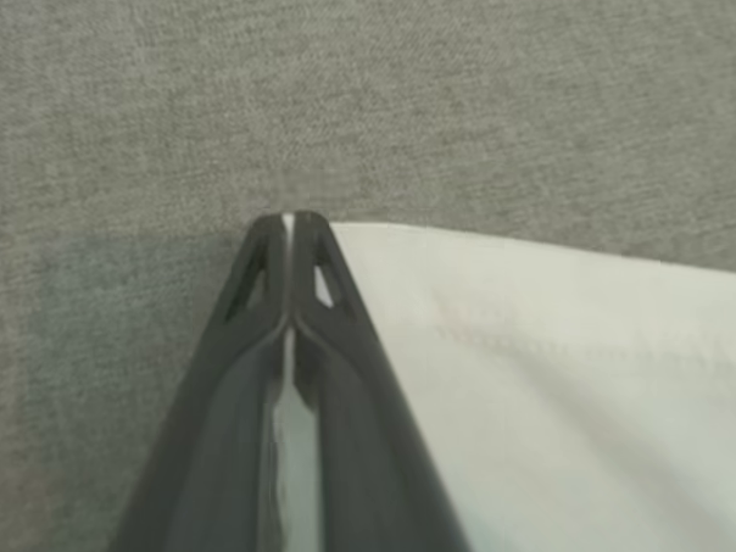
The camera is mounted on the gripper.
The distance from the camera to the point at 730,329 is 12.5 cm.
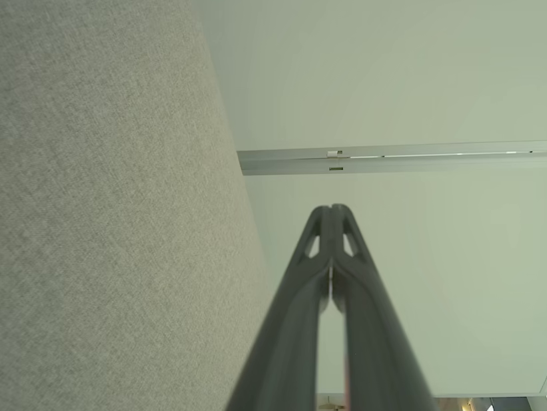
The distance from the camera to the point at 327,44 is 62.4 cm.
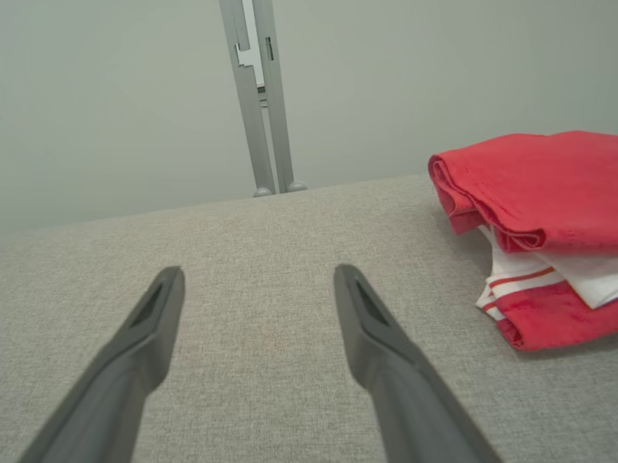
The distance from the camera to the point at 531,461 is 17.9 cm.
